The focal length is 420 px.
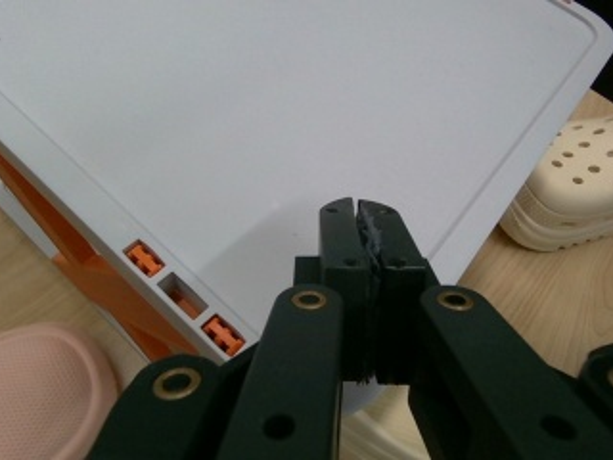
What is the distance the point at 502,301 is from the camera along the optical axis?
1.030 feet

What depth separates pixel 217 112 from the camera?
0.118 meters

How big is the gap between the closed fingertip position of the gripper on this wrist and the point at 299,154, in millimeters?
27

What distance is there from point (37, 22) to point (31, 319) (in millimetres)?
182

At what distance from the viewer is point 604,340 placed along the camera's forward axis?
313 mm

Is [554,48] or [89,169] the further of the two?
[554,48]

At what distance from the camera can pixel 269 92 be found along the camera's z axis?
0.130m

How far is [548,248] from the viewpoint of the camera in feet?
1.113

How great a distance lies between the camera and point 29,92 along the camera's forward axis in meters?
0.119

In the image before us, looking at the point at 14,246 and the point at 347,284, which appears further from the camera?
the point at 14,246

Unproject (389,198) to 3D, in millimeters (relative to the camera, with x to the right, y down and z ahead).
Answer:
(23, -9, 114)

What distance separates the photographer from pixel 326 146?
0.121 metres

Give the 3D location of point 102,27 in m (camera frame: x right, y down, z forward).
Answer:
(-0.062, -0.062, 0.128)

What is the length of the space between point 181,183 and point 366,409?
20.2 centimetres

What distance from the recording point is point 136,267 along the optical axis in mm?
97

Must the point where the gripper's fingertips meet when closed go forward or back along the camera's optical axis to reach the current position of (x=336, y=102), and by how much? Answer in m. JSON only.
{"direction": "forward", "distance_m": 0.024}

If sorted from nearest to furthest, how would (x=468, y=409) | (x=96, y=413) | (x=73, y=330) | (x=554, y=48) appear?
1. (x=468, y=409)
2. (x=554, y=48)
3. (x=96, y=413)
4. (x=73, y=330)

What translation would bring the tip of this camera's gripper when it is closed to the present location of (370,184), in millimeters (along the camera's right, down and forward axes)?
(6, -15, 4)

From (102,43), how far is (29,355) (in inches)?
6.90

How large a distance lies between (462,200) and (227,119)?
7.6 centimetres

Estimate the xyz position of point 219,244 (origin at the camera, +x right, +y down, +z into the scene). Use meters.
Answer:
(-0.022, 0.004, 0.107)

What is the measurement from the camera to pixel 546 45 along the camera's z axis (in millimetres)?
187

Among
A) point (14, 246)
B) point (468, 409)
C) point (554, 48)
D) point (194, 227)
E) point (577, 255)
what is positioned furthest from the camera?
point (577, 255)

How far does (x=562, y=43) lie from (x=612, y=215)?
20.2 centimetres

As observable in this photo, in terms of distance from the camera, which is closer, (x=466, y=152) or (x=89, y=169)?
(x=89, y=169)

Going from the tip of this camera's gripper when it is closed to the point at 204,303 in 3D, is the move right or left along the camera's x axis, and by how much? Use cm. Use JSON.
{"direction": "left", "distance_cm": 3.3}
